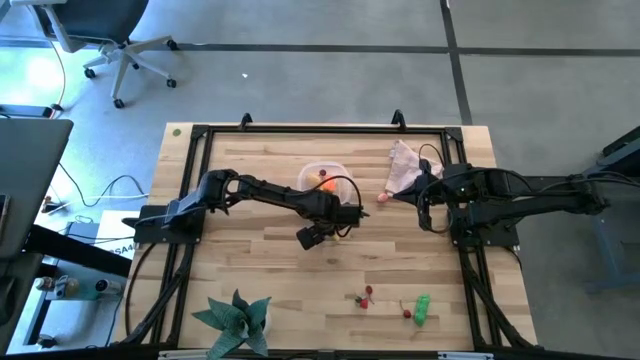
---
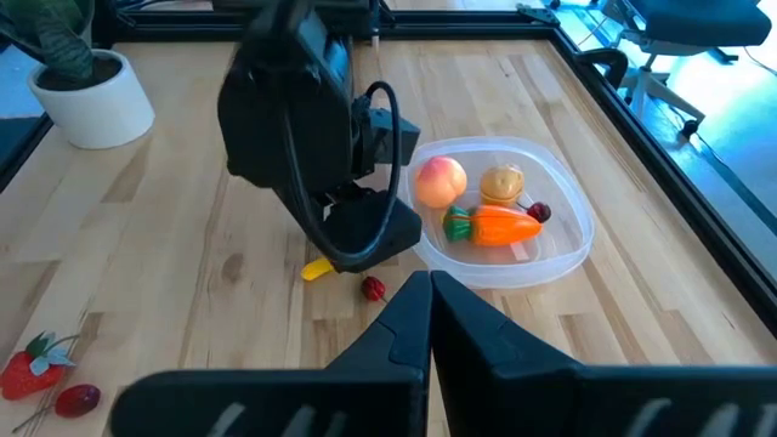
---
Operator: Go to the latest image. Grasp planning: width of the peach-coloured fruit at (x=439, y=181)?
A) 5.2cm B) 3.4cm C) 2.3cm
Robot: A
